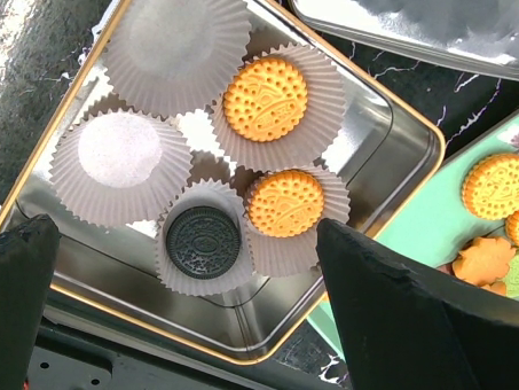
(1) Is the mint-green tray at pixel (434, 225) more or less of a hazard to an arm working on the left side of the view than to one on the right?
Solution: Less
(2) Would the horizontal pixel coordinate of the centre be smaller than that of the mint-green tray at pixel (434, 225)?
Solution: Yes
